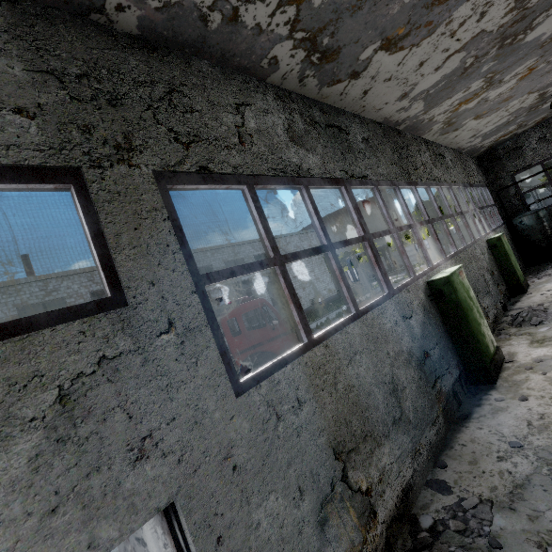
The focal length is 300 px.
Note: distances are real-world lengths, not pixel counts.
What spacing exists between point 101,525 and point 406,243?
194ft

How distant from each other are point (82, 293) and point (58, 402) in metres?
25.1

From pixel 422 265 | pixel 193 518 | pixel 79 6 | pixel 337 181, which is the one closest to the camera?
pixel 193 518

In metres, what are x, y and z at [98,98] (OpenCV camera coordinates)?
(-1.78, -1.78, 2.99)

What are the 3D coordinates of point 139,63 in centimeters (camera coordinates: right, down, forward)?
(-159, -247, 348)

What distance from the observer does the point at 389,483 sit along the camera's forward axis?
402 centimetres

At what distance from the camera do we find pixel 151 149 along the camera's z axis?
10.5ft

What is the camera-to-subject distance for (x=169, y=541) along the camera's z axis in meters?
2.44

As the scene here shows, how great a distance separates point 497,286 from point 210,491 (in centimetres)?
1265

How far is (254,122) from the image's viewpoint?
4588mm

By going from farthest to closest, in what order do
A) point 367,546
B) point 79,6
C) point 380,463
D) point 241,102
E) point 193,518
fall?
1. point 241,102
2. point 380,463
3. point 367,546
4. point 79,6
5. point 193,518

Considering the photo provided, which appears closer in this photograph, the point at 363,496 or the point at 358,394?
the point at 363,496

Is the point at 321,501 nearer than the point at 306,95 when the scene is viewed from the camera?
Yes

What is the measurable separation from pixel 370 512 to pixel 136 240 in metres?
4.09

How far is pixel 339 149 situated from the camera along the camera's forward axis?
6.24m

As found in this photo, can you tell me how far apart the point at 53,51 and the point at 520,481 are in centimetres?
726

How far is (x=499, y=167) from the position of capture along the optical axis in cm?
1770

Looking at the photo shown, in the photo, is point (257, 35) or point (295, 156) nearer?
point (257, 35)

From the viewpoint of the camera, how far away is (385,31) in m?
5.14

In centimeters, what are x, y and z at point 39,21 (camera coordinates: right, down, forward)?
(-226, -243, 283)

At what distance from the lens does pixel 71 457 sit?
201 cm

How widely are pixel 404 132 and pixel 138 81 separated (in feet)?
29.3

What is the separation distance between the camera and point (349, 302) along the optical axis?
4.87m
